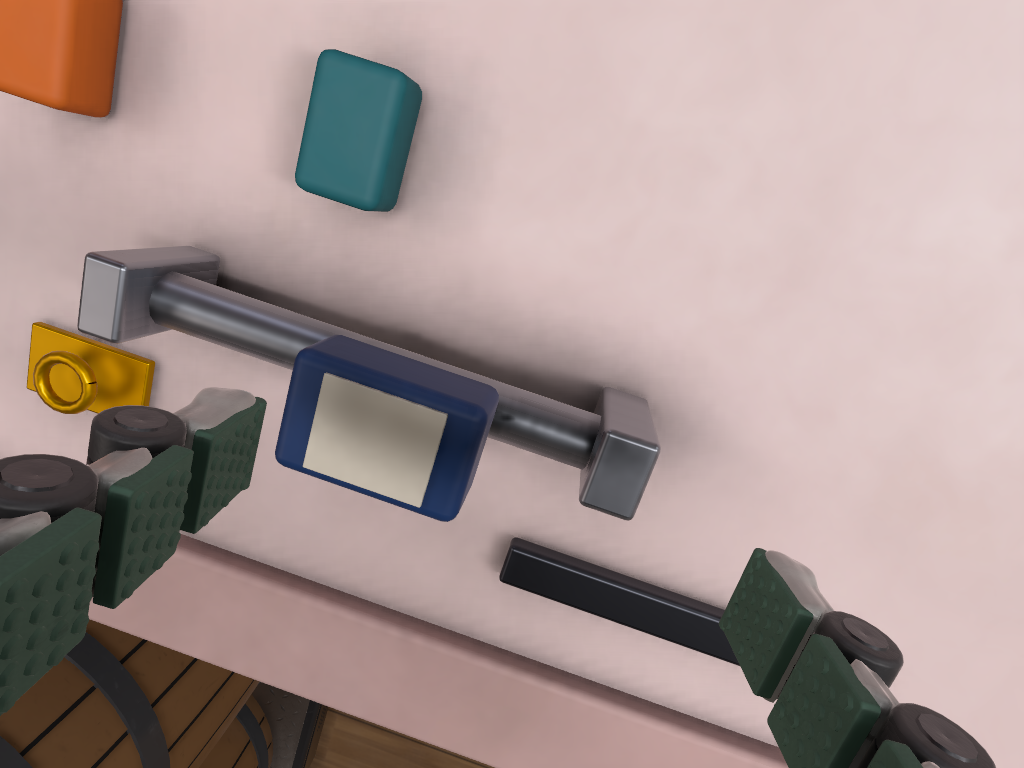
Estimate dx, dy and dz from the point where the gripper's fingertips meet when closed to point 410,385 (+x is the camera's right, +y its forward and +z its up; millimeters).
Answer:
(-32, 66, 30)

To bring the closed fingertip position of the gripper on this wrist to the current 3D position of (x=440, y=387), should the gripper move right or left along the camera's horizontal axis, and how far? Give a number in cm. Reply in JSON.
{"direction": "left", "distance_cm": 2.3}

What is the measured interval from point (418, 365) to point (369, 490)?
0.159ft

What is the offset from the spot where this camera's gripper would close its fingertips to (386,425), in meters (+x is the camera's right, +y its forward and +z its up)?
(-0.040, 0.066, 0.017)

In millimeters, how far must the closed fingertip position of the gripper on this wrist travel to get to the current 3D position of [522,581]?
203

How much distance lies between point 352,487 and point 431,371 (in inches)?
1.97

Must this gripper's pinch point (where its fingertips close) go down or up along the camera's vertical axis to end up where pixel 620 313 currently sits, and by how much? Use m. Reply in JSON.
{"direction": "up", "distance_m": 0.065}

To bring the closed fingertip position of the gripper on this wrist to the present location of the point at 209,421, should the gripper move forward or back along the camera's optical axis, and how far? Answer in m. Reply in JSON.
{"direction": "back", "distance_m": 0.026}

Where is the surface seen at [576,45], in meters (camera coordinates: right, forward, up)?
(0.029, 0.279, 0.150)

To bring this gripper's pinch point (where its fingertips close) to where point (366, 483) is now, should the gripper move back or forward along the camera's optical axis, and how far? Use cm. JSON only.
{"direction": "forward", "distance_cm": 7.3}

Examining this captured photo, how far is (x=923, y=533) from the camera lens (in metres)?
0.315

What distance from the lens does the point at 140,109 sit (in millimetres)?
311

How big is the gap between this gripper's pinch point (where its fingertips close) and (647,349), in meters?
0.183

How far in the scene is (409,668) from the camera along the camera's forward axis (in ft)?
1.170

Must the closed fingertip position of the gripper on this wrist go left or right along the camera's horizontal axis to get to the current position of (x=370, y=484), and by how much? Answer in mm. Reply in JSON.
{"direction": "left", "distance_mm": 47}

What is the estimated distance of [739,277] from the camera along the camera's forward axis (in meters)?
0.295

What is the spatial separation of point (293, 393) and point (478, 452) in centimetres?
6.7

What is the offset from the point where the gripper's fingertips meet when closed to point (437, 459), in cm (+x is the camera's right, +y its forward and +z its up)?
(-2.3, 6.9, 0.5)

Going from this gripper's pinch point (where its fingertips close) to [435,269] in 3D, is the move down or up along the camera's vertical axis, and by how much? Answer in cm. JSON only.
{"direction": "up", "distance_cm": 8.8}

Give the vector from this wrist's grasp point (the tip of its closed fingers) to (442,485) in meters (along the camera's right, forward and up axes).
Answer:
(-0.022, 0.071, -0.004)
